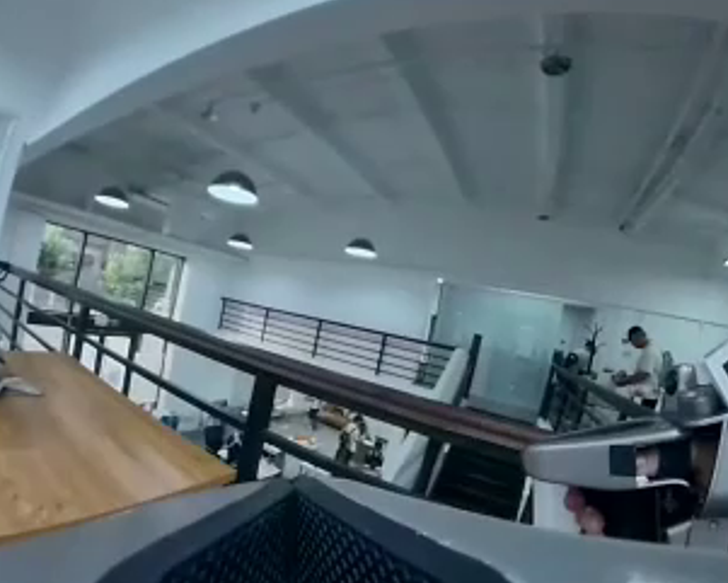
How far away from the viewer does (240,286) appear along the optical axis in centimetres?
765.1

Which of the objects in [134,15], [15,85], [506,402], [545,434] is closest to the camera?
[545,434]

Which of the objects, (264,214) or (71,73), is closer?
(71,73)

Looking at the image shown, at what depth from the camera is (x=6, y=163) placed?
7.319 feet

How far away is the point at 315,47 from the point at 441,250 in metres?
5.341

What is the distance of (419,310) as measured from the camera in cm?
646.0

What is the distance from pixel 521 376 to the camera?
6.305 metres

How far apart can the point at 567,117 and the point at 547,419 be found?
4.135 metres

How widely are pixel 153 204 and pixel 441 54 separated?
500.5 cm

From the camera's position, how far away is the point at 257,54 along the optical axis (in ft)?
4.360

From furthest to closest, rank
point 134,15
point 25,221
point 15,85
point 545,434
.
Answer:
point 25,221 → point 15,85 → point 134,15 → point 545,434

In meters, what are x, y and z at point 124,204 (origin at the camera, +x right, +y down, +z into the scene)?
(-3.457, -1.311, 4.554)

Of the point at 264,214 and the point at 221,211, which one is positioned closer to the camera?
the point at 221,211

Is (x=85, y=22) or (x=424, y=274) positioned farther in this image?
(x=424, y=274)

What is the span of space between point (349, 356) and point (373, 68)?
4.880 m

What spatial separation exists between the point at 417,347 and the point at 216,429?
4233 mm

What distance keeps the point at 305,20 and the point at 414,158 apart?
408.7cm

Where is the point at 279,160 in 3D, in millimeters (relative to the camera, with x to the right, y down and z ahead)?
(-1298, -2089, 5503)

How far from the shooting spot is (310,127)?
170.90 inches

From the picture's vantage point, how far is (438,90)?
11.376 feet

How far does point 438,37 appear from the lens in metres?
2.738

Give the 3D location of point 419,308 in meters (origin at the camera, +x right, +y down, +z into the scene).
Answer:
(0.976, 0.295, 6.463)

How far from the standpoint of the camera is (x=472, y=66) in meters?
3.019
